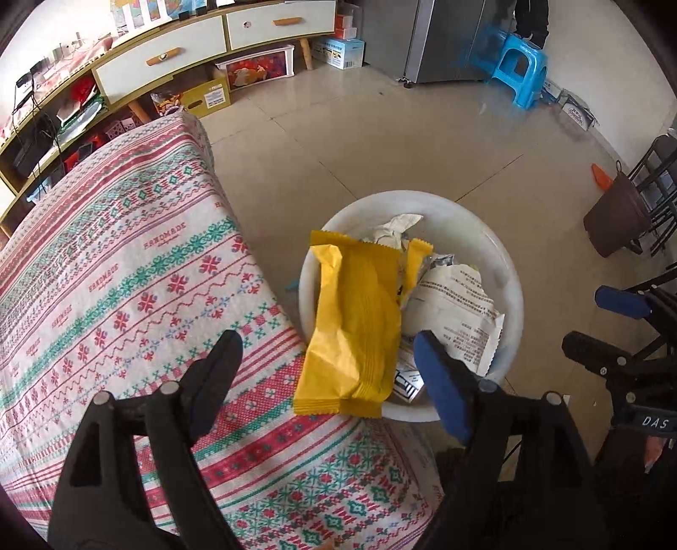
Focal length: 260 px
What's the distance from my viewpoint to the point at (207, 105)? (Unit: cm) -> 74.2 cm.
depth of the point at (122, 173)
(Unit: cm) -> 20.9 cm.
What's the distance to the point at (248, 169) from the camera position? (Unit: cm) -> 64.2 cm.
